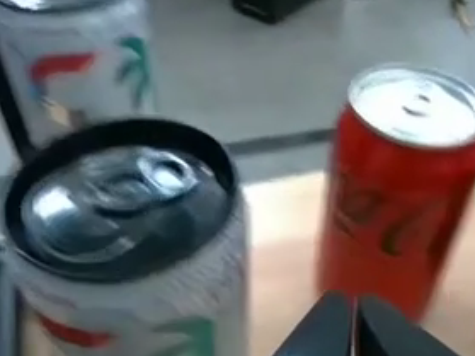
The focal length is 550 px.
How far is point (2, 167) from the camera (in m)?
1.668
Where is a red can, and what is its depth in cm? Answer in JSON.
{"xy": [411, 140], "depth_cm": 19.9}
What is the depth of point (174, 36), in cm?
226.7
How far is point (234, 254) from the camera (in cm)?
12.8
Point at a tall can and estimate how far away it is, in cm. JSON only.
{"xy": [123, 220], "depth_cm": 12.0}
